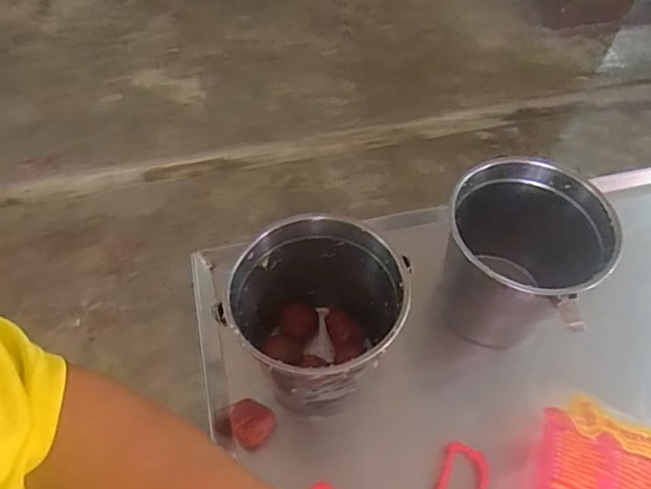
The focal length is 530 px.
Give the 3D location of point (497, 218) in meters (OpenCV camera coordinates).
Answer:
(0.159, -0.024, 0.493)

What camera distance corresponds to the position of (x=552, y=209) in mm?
485

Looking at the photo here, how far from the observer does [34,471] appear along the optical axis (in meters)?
0.273

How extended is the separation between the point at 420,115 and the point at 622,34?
90.2 cm

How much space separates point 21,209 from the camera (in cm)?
158.8

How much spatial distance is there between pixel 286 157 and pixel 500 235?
1271mm

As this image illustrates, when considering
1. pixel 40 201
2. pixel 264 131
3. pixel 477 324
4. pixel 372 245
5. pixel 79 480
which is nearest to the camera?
pixel 79 480

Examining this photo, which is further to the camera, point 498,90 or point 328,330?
point 498,90

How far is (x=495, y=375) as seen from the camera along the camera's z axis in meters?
0.493

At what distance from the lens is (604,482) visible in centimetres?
38.9

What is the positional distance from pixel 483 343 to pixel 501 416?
71 millimetres

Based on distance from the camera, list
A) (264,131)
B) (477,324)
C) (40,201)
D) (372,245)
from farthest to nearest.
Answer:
(264,131) → (40,201) → (477,324) → (372,245)

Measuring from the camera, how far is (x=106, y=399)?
11.53 inches

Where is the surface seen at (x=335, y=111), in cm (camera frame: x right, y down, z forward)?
(3.5, -45.2, 180.9)

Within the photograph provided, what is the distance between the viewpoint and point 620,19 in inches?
80.88

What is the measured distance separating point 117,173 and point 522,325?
4.762 ft

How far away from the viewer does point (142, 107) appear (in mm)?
1773

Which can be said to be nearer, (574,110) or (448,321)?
(448,321)

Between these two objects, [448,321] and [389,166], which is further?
[389,166]

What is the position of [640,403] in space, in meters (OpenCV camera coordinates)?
(0.277, 0.140, 0.465)

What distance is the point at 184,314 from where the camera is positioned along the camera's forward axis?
4.448 feet

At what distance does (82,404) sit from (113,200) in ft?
4.666

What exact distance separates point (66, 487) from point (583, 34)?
89.70 inches
